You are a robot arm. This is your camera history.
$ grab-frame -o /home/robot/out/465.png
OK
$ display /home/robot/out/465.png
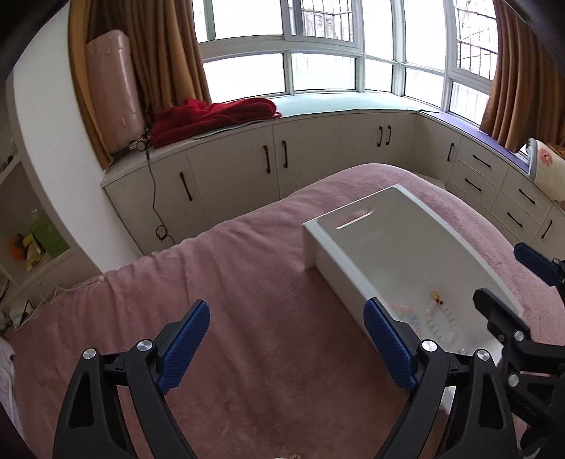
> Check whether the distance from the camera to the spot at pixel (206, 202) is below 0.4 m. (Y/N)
N
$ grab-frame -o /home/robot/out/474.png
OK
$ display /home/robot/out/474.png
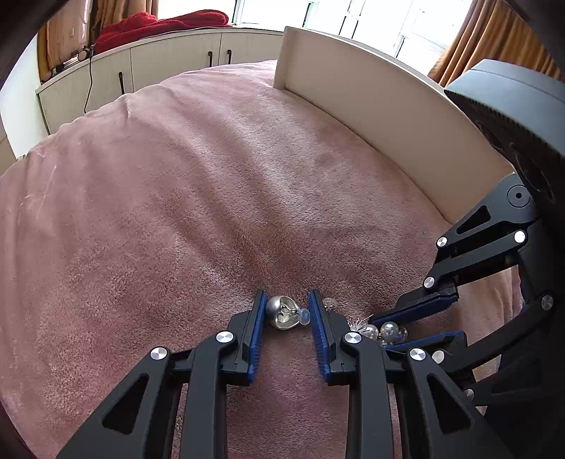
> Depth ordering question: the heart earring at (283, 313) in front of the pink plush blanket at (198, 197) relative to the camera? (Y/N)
Y
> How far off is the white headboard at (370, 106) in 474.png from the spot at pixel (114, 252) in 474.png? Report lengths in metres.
about 0.253 m
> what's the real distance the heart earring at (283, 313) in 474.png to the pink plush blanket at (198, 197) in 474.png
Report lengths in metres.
about 0.090 m
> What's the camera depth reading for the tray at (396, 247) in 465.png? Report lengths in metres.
about 0.344 m
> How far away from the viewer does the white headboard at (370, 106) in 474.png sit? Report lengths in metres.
about 0.177 m
